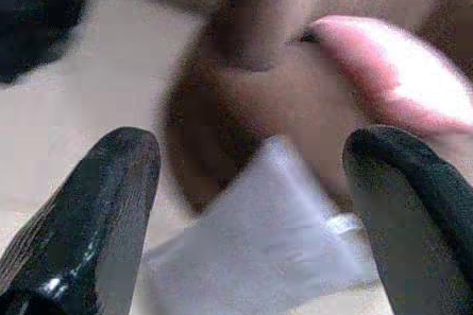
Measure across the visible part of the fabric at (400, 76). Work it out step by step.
Real size ≈ 36.1 cm
Opposite edges: (340, 16), (456, 131)
Size in the image = √((456 − 340)² + (131 − 16)²) = 163 px
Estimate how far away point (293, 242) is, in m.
0.668
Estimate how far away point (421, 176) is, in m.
0.073
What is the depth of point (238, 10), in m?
0.860
